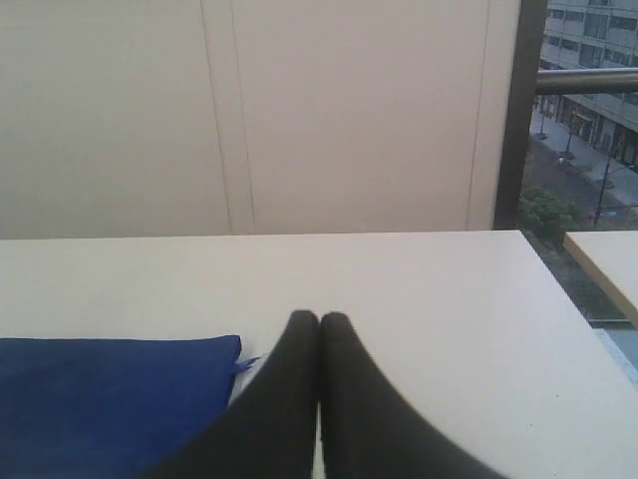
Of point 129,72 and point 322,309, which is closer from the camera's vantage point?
point 322,309

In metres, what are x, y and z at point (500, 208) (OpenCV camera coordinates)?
(0.397, -0.023, 1.068)

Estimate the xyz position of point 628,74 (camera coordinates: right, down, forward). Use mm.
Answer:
(697, -323, 1111)

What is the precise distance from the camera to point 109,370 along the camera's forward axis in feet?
1.700

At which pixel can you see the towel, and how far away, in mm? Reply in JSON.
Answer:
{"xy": [111, 400], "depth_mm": 480}

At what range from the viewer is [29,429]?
452mm

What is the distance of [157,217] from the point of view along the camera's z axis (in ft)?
3.535

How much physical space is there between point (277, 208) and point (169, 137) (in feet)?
0.862

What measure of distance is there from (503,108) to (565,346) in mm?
584

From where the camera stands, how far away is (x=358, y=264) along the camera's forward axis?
0.707m

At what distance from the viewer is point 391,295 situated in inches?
24.87

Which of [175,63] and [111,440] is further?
[175,63]

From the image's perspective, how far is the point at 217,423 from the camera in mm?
70

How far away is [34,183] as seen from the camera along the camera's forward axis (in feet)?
3.423

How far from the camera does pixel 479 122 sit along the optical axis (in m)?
0.990

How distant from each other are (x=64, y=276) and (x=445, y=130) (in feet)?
2.396

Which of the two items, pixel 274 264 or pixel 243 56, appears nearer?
pixel 274 264

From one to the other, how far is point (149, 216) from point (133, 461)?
0.727 m
